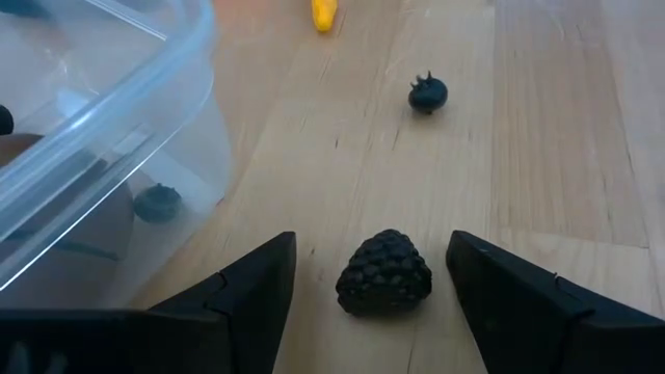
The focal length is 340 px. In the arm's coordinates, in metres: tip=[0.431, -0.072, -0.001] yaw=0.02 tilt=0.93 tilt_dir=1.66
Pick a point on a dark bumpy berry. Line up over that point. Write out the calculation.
Dark bumpy berry: pixel (384, 272)
Where the gripper would land: (366, 249)
Error right in the picture ≈ 0.005 m
Error up in the picture ≈ -0.011 m
Picture right, in the arm's axes = (cos(yaw), sin(yaw)) = (cos(0.02), sin(0.02)) = (1.000, 0.020)
Picture up, in the arm's axes = (-sin(yaw), cos(yaw)) = (-0.020, 1.000)
Move = error right × picture right + error up × picture up = 0.005 × (1.000, 0.020) + (-0.011) × (-0.020, 1.000) = (0.005, -0.011) m
Target = tip + move = (0.431, -0.072) + (0.005, -0.011) = (0.436, -0.083) m
Distance to move = √(0.005² + (-0.011)²) = 0.012 m
Lined up before the move (within 0.02 m)? 0.012 < 0.02, so yes
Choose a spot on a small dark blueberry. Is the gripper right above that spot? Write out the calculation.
Small dark blueberry: pixel (426, 94)
Where the gripper would land: (366, 249)
Error right in the picture ≈ 0.027 m
Error up in the picture ≈ 0.061 m
Picture right, in the arm's axes = (cos(yaw), sin(yaw)) = (cos(0.02), sin(0.02)) = (1.000, 0.020)
Picture up, in the arm's axes = (-sin(yaw), cos(yaw)) = (-0.020, 1.000)
Move = error right × picture right + error up × picture up = 0.027 × (1.000, 0.020) + 0.061 × (-0.020, 1.000) = (0.026, 0.062) m
Target = tip + move = (0.431, -0.072) + (0.026, 0.062) = (0.457, -0.010) m
Distance to move = √(0.026² + 0.062²) = 0.067 m
Lined up (within 0.02 m)? 0.067 ≥ 0.02, so no
